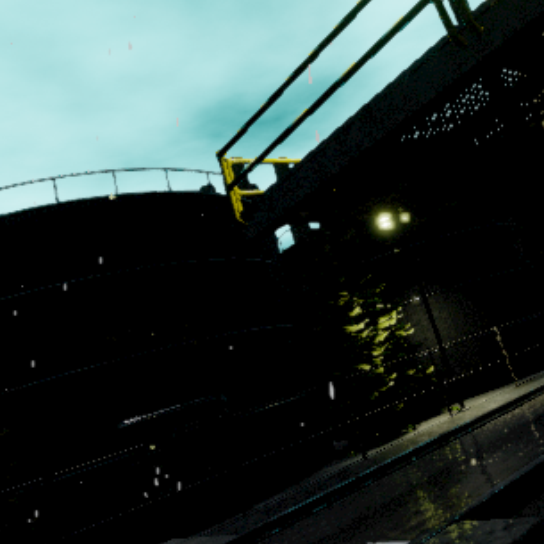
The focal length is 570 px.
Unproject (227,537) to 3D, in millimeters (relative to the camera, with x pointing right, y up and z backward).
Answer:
(-992, -6848, -16954)

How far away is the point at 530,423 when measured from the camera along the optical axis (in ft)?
59.5

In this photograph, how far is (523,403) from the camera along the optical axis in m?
22.8

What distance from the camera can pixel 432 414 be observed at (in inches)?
1203

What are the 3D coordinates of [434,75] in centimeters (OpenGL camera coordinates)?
(138, 168, -453)

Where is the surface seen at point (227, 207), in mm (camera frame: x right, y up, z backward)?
(-1893, 3041, -26242)

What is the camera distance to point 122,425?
21.0m

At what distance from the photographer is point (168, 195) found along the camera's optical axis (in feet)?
79.9

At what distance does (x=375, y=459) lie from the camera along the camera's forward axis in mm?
22614

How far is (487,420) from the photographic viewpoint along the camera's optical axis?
21805 mm

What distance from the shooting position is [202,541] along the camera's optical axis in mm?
17883

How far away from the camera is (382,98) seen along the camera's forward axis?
5.06 meters
